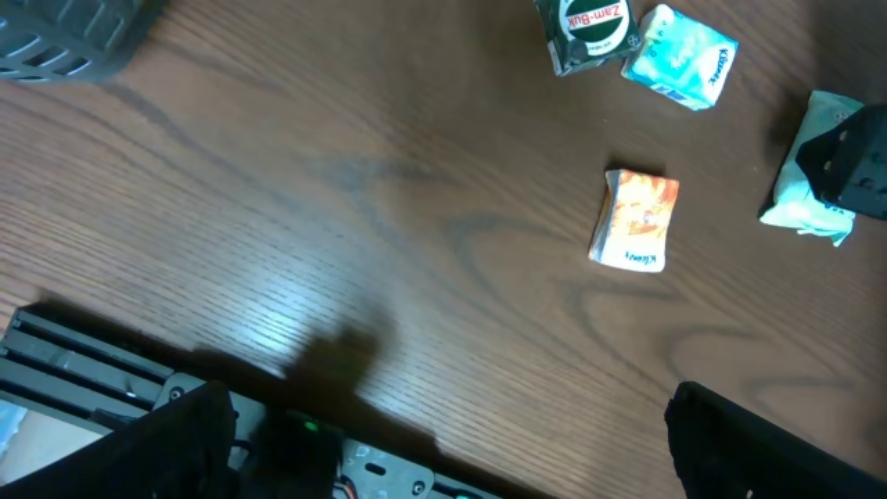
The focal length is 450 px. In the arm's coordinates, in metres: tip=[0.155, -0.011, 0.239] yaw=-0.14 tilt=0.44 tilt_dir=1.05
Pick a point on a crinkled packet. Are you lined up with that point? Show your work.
Crinkled packet: at (642, 196)
Where the gripper would land: (388, 277)
Gap right in the picture ~ 0.187 m
Gap up in the picture ~ 0.063 m
Picture right, in the arm's axes = (cos(yaw), sin(yaw)) = (cos(-0.14), sin(-0.14)) = (0.990, -0.140)
Picture up, in the arm's axes = (-sin(yaw), cos(yaw)) = (0.140, 0.990)
Move = gap right * picture right + gap up * picture up = 0.187 * (0.990, -0.140) + 0.063 * (0.140, 0.990) = (0.194, 0.036) m
Target = tip + move = (0.155, -0.011) + (0.194, 0.036) = (0.349, 0.025) m
Length of the move = sqrt(0.194**2 + 0.036**2) = 0.197 m
Lined up (within 0.02 m)? 0.197 >= 0.02, so no
